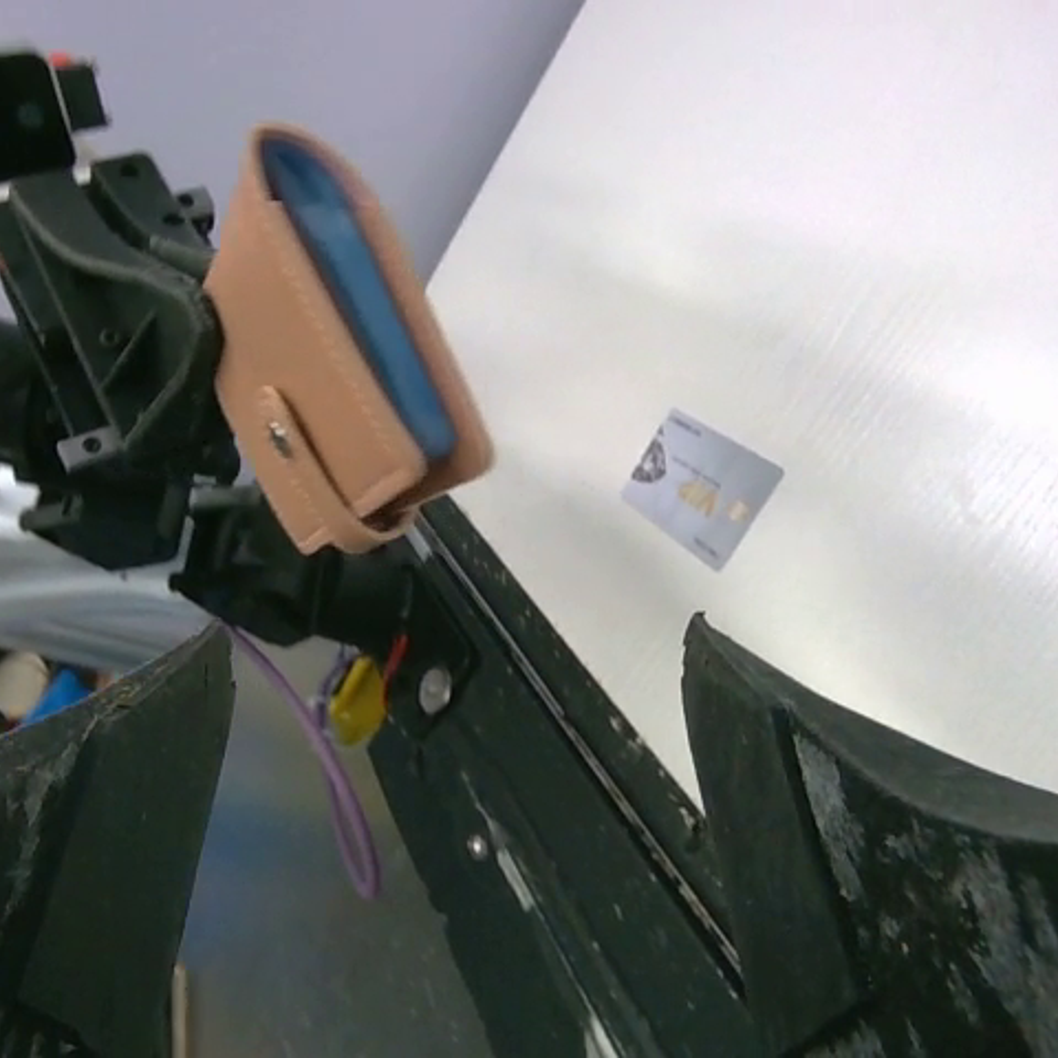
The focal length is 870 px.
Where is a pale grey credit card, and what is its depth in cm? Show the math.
Location: (697, 483)
Edge pixels: (668, 533), (729, 439)
Size in pixels = sqrt((729 - 668)^2 + (533 - 439)^2) = 112 px
Physical size ≈ 5.3 cm
Distance = focal length * physical size / size in pixels = 870 * 5.3 / 112 = 41.2 cm
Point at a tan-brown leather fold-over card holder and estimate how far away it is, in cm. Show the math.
Location: (340, 386)
Edge pixels: (242, 172), (405, 529)
Size in pixels = sqrt((405 - 242)^2 + (529 - 172)^2) = 392 px
Physical size ≈ 8.1 cm
Distance = focal length * physical size / size in pixels = 870 * 8.1 / 392 = 18.0 cm
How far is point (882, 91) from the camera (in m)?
0.398
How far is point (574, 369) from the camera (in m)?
0.523
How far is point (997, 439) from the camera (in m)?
0.306
